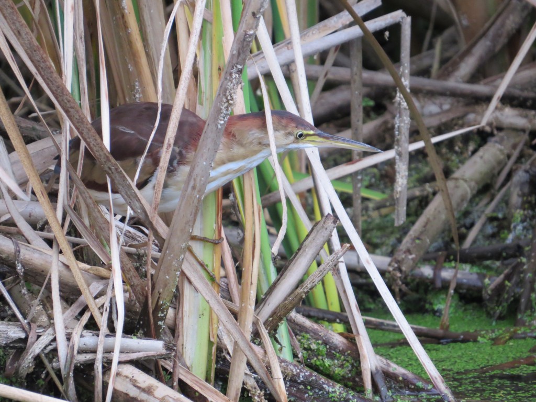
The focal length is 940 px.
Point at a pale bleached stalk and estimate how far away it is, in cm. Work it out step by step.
Location: (402, 127)
Endpoints: (399, 225), (405, 18)
Size in pixels = √((405 - 399)² + (225 - 18)²) = 207 px
Physical size ≈ 17.1 cm
Distance = focal length × physical size / size in pixels = 940 × 17.1 / 207 = 77.7 cm
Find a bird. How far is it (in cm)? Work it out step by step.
Location: (188, 134)
Endpoints: (57, 163), (379, 150)
Size in pixels = √((379 - 57)² + (163 - 150)²) = 322 px
Physical size ≈ 23.2 cm
Distance = focal length × physical size / size in pixels = 940 × 23.2 / 322 = 67.7 cm
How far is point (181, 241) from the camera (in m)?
0.553
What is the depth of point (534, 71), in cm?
103.9
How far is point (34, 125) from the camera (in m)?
0.814
